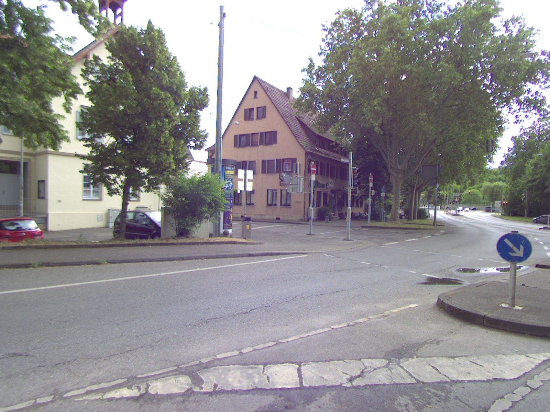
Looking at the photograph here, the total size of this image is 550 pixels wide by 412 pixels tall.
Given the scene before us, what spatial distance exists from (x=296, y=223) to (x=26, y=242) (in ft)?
63.6

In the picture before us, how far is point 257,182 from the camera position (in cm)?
3520

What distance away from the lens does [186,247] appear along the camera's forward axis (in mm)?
9814

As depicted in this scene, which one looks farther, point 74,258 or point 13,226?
point 13,226

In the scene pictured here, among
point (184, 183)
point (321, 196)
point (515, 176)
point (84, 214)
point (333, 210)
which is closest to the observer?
point (184, 183)

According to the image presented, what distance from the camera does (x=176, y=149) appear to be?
10949mm

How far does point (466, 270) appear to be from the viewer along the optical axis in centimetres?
856

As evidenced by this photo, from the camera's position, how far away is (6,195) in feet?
69.4

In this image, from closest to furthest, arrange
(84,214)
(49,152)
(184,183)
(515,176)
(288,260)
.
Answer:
(288,260), (184,183), (49,152), (84,214), (515,176)

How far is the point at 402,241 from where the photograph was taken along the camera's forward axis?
51.3ft

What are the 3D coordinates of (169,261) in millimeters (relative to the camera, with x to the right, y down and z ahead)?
(-2659, 1340, 8478)

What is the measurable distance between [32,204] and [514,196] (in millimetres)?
91829

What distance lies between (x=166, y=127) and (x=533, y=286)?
426 inches

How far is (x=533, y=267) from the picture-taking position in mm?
9225

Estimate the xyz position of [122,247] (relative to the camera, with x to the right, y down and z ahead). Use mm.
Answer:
(-4297, 1122, 9439)

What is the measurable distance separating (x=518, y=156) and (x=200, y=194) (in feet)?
275

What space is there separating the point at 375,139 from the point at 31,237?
31381 mm

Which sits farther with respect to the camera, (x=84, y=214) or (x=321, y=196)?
(x=321, y=196)

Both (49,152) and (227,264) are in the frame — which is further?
(49,152)

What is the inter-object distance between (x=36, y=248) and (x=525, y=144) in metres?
89.8

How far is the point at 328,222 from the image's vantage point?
28320mm

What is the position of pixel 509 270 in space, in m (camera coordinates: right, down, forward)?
(5.83, 1.53, 8.53)

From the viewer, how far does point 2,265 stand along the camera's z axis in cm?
716
